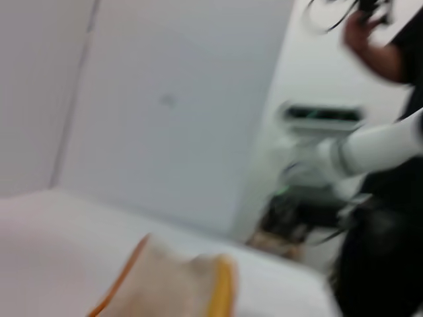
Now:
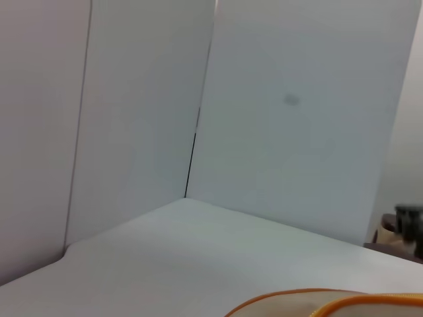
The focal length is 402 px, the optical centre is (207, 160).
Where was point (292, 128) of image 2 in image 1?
[162, 132]
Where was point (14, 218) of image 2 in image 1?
out of view
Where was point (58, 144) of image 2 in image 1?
out of view
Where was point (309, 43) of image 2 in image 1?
[185, 53]
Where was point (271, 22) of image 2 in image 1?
[151, 26]
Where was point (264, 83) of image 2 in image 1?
[139, 84]
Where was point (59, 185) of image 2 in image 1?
out of view
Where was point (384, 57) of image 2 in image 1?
[249, 76]
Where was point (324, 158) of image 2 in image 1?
[189, 164]
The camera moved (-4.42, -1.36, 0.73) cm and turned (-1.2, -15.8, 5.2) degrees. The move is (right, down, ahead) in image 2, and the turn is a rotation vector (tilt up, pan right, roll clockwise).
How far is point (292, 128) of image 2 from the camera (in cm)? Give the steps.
In image 1: (162, 132)
Lens distortion: small
Without the rotation = (162, 132) rotated by (1.2, 15.8, -5.2) degrees = (271, 122)
Disparity in x = 271 - 292 = -21 px
Pixels from centre = 271 - 207 = 64 px
Depth = (focal length * move right - pixels from centre * move ahead) / disparity = (402 * (-4.42) - 64 * 0.73) / (-21) = (-1776.84 - 46.72) / (-21) = -1823.56 / (-21) = 86.8 cm
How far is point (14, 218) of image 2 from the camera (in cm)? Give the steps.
In image 1: out of view, so can't triangulate
Depth ≈ 48.5 cm
